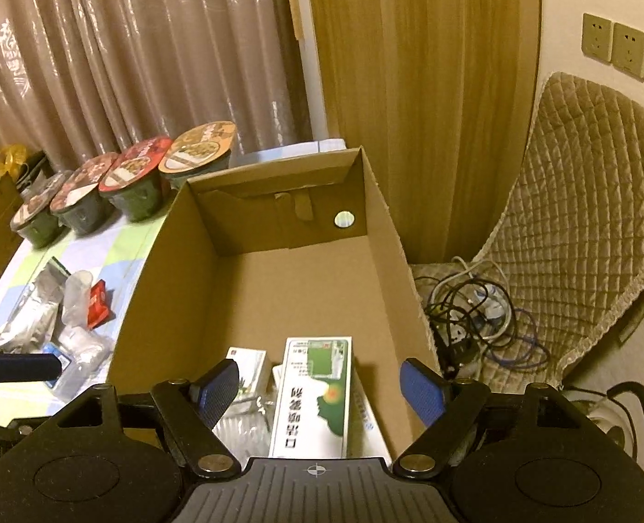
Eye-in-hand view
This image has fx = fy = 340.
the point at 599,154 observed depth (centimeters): 40.8
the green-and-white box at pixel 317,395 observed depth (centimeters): 23.5
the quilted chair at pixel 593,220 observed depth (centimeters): 44.3
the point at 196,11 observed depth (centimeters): 102.0
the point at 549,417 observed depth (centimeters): 6.8
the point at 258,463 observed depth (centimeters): 5.3
